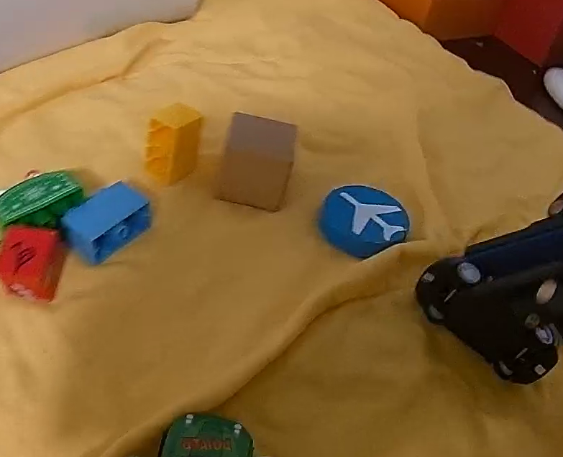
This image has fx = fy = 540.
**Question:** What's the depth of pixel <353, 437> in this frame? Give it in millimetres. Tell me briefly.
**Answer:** The distance between the lens and pixel <353, 437> is 169 mm.

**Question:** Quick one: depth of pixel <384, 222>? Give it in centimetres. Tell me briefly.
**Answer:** The estimated depth of pixel <384, 222> from the camera is 23.1 cm.

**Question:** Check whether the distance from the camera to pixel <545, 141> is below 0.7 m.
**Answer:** yes

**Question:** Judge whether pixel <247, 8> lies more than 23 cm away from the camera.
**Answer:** yes

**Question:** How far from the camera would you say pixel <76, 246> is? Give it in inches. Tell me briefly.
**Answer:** Along the camera's viewing axis, pixel <76, 246> is 7.8 in out.

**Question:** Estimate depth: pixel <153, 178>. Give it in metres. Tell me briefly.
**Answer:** Relative to the camera, pixel <153, 178> sits at a depth of 0.236 m.

